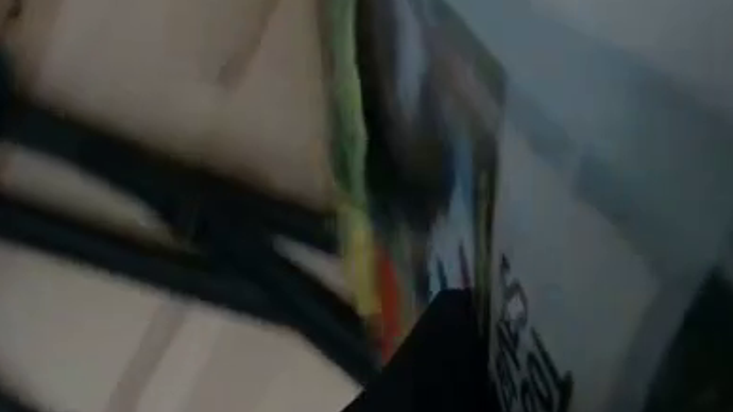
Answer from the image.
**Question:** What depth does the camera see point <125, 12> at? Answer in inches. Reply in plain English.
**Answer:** In camera coordinates, point <125, 12> has a depth of 12.6 in.

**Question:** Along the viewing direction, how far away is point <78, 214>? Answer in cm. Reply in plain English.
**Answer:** Point <78, 214> sits 34.5 cm from the camera.

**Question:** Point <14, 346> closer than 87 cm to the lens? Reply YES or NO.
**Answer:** YES

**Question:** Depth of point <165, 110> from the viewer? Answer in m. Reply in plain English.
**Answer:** In camera coordinates, point <165, 110> has a depth of 0.341 m.

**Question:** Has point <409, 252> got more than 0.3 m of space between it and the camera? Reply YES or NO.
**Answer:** NO

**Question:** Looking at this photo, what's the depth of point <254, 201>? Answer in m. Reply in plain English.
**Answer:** Looking through the camera, point <254, 201> is about 0.353 m away.

